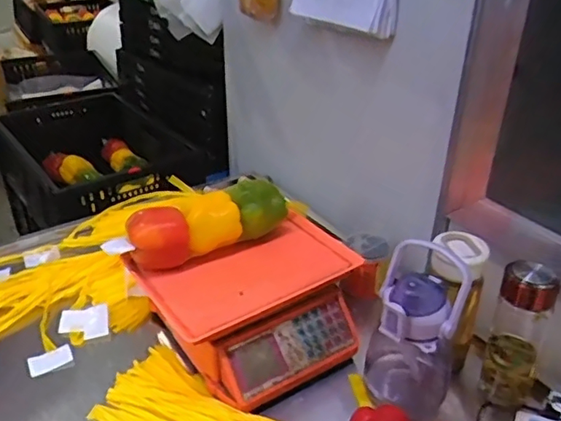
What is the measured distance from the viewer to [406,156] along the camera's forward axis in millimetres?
1315

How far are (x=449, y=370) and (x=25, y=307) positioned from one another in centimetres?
70.0

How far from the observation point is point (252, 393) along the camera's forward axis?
0.742m

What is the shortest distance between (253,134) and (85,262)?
0.687 meters

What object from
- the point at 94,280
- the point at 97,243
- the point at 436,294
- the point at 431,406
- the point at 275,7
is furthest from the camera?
the point at 275,7

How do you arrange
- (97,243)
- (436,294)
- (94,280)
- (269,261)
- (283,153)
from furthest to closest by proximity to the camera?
1. (283,153)
2. (97,243)
3. (94,280)
4. (269,261)
5. (436,294)

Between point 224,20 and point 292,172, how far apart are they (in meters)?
0.462

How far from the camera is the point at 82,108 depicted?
2145 millimetres

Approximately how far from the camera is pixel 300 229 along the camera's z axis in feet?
3.096

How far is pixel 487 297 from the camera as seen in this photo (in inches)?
32.96

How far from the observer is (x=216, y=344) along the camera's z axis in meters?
0.735

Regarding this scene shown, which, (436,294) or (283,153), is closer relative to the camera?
(436,294)

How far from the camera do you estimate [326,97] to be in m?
1.200

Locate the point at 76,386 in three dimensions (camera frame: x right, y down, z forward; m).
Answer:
(-0.298, 0.258, 0.803)

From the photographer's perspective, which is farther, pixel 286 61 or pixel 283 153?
pixel 283 153

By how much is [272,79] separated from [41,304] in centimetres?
71.7

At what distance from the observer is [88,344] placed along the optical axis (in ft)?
2.872

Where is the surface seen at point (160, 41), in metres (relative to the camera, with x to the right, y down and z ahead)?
(-0.401, -0.565, 1.834)

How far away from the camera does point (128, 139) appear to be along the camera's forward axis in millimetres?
2181

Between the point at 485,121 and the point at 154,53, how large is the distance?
1236mm

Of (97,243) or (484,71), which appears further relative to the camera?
(97,243)

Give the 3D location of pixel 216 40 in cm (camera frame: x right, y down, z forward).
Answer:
(-17.9, -47.2, 152.2)

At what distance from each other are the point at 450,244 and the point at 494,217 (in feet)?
0.352
